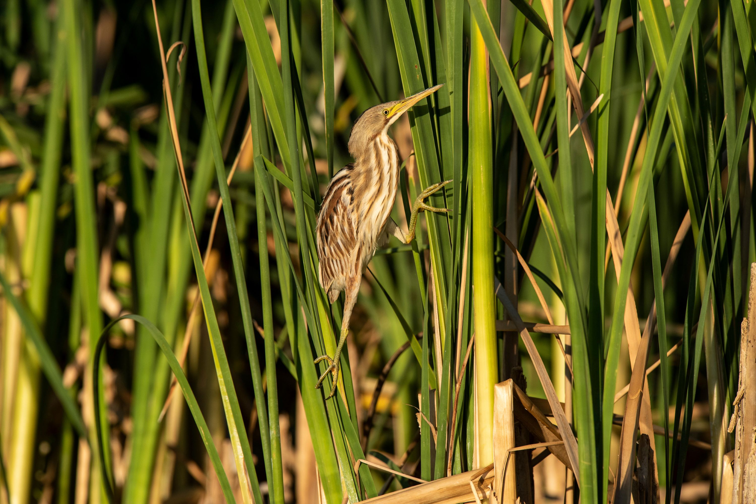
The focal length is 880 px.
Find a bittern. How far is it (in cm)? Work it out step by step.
Location: (363, 211)
Opposite edges: (315, 386), (392, 103)
Span in pixels = √((392 − 315)² + (386 − 103)²) = 293 px
Actual span ≈ 24.5 cm
Depth = focal length × actual span / span in pixels = 880 × 24.5 / 293 = 73.6 cm
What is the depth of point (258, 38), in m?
0.546
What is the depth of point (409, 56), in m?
0.533
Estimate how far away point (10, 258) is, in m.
0.955
